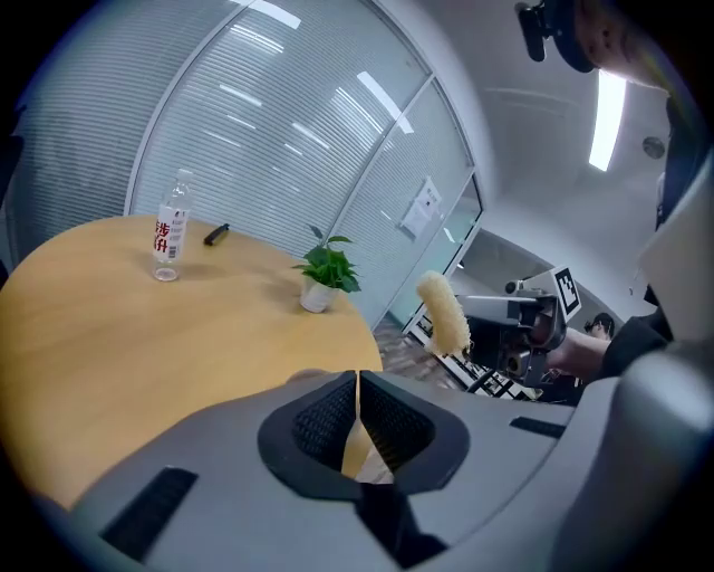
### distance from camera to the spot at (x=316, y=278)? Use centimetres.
I'd estimate 42 cm.

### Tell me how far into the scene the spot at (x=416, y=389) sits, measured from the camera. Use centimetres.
About 8 cm.

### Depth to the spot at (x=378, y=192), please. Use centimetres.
Close to 104 cm.

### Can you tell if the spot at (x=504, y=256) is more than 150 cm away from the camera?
yes

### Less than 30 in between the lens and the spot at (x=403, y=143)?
no

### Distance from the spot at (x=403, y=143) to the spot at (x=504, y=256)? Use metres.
Looks like 3.31 m.

